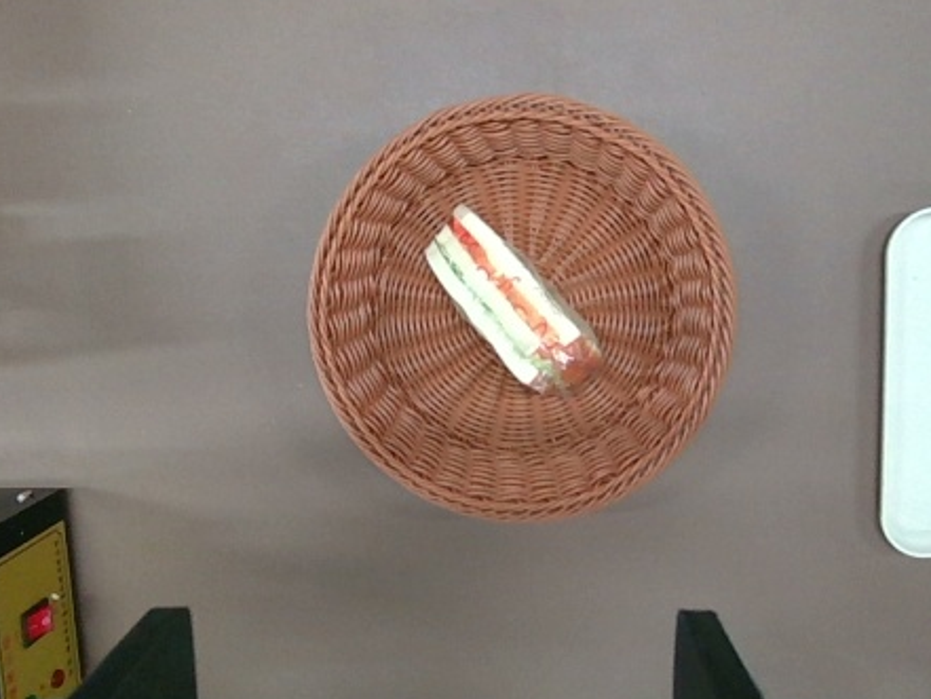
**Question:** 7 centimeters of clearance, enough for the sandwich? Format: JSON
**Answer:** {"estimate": true}

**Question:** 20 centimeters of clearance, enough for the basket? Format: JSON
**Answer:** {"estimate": false}

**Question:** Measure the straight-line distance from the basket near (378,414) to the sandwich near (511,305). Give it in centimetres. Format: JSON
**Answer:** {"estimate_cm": 15.0}

